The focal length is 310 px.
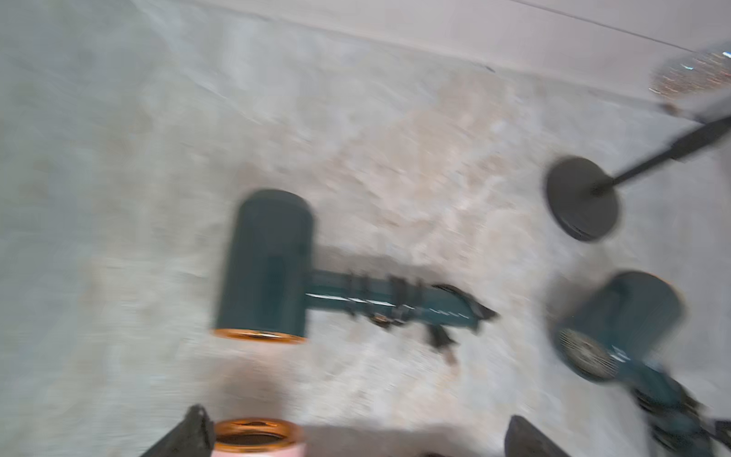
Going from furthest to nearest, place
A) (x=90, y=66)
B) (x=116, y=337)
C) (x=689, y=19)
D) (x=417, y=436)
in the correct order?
(x=689, y=19) → (x=90, y=66) → (x=417, y=436) → (x=116, y=337)

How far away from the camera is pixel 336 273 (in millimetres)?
262

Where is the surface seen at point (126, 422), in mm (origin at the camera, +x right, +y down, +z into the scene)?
(-182, 138, 220)

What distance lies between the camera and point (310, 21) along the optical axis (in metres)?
0.395

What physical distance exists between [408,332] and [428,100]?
10.73 inches

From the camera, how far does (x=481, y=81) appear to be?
44.3cm

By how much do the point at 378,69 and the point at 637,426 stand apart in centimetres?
49.5

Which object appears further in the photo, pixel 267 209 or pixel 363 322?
pixel 363 322

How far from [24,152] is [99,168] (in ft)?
0.189

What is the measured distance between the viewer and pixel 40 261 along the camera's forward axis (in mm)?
239

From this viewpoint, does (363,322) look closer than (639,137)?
Yes

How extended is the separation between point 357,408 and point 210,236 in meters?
0.198

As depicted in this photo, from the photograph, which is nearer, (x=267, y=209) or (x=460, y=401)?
(x=267, y=209)

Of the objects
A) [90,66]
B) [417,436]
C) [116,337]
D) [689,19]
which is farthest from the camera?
[689,19]

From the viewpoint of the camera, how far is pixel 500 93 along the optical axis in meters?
0.446

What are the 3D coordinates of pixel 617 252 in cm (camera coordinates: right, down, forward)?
(33.2, 3.1, 41.2)

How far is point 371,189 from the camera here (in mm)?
342

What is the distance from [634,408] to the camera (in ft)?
1.132

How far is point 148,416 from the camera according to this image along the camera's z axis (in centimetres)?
22.4

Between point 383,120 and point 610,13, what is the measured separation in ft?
1.154

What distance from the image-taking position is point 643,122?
1.690 feet

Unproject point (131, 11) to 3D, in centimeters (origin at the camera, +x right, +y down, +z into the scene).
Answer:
(-24.7, -21.4, 33.4)

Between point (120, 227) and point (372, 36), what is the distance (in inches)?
13.90
